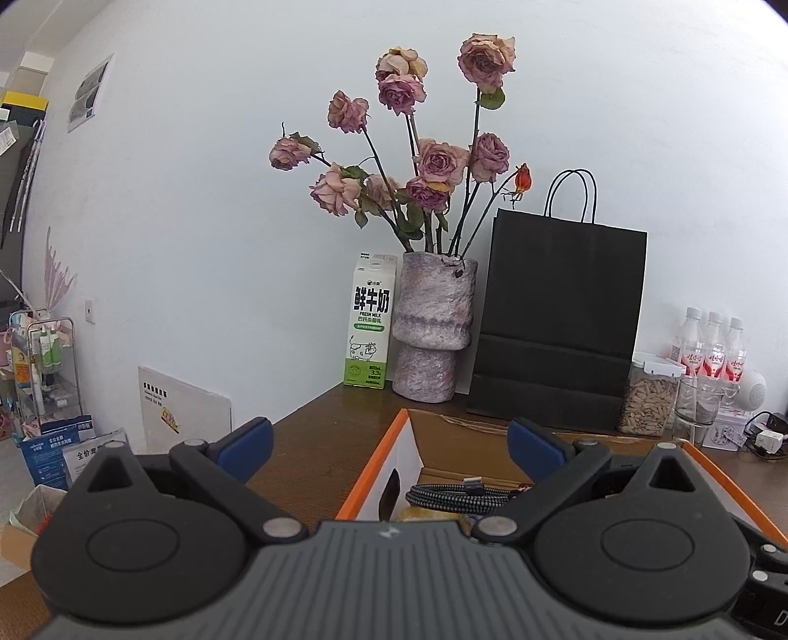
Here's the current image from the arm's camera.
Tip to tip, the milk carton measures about 9 inches.
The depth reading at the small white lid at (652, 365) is 19 inches.
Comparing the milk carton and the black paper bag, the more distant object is the milk carton.
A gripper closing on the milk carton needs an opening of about 3 inches.
